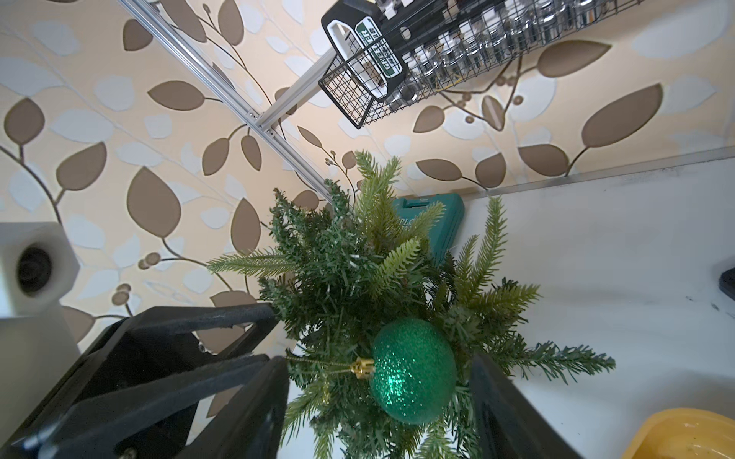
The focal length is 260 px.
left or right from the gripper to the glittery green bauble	Right.
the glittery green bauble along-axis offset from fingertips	3 centimeters.
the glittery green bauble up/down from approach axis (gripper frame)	5 centimeters down.
